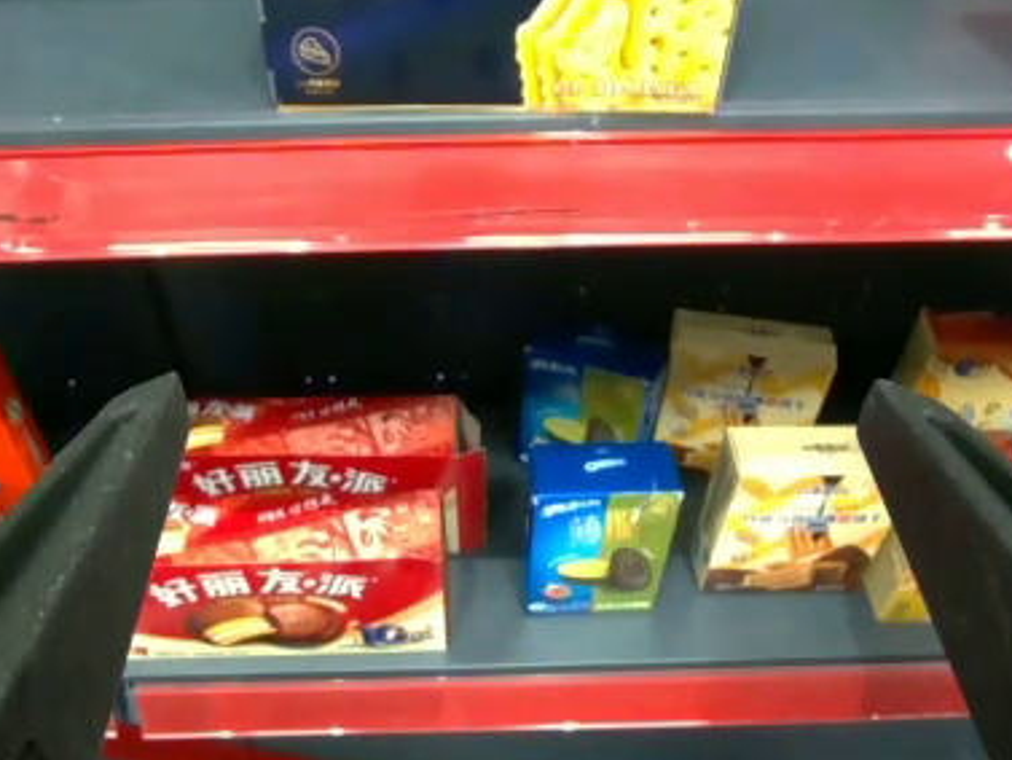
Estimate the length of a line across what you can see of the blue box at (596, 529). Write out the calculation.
Real span ≈ 9.7 cm
Edge pixels: (532, 529), (675, 529)
Apparent span = 675 - 532 = 143 px
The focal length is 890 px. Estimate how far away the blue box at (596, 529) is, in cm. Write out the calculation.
Depth = focal length * real span / apparent span = 890 * 9.7 / 143 = 60.4 cm
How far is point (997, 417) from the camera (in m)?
0.602
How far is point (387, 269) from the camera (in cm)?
70.0
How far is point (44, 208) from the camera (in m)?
0.319
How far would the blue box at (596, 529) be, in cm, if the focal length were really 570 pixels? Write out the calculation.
Depth = focal length * real span / apparent span = 570 * 9.7 / 143 = 38.7 cm
